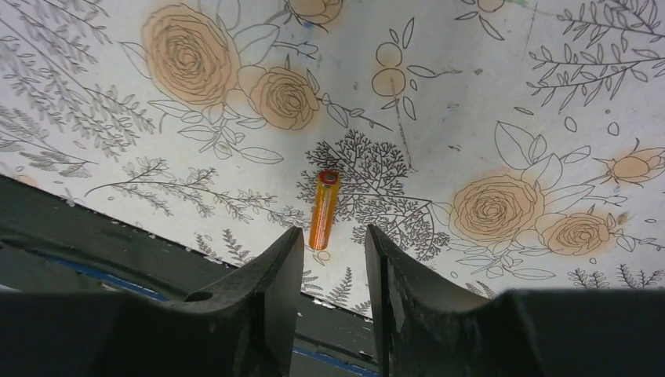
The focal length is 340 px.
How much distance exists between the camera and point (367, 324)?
22.1 cm

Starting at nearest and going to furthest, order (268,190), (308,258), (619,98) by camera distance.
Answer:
(619,98)
(268,190)
(308,258)

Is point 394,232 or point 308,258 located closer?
point 394,232

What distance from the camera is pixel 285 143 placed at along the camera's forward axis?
15.1cm

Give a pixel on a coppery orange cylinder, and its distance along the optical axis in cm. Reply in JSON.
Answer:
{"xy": [323, 199], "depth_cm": 15.8}

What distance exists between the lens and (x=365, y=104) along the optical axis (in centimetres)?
13.6

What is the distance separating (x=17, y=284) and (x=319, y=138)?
26.9 centimetres

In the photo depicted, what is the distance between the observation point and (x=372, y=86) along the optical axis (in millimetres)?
131

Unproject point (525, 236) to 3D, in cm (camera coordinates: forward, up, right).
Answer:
(16.2, -2.1, 9.1)

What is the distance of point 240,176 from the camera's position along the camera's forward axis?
0.166m

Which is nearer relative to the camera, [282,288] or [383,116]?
[282,288]

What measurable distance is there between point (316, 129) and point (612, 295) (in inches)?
4.85

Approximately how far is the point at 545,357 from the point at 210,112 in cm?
14.8

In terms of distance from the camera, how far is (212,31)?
0.128m

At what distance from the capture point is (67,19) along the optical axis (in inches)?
5.23

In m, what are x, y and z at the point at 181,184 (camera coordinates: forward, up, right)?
(0.175, 0.004, -0.080)

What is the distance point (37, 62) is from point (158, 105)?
54mm

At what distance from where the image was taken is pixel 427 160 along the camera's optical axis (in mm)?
146
